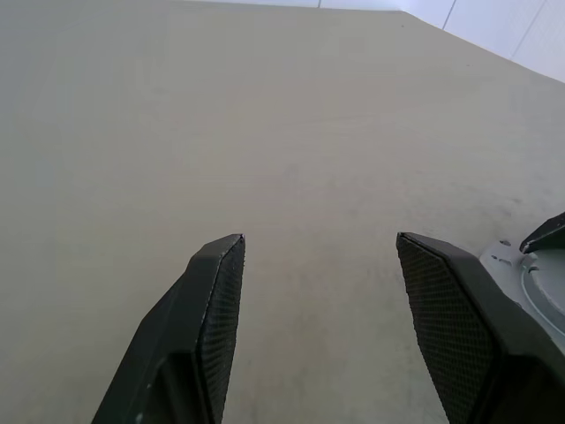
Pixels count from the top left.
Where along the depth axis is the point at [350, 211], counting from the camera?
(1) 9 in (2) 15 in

1

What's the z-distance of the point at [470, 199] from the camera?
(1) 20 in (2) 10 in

2

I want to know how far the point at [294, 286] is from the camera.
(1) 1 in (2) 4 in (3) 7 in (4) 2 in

3

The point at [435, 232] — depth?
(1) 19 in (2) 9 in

2

